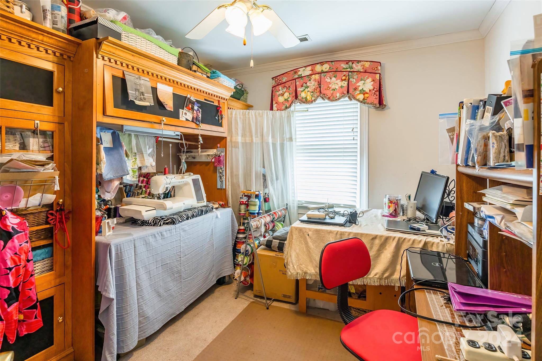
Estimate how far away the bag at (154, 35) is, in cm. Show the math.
Edges: (136, 28), (172, 45)
True size ≈ 31.2 cm
Size in pixels = √((172 - 136)² + (45 - 28)²) = 40 px
Focal length ≈ 240 px
Depth = focal length × true size / size in pixels = 240 × 31.2 / 40 = 187.2 cm
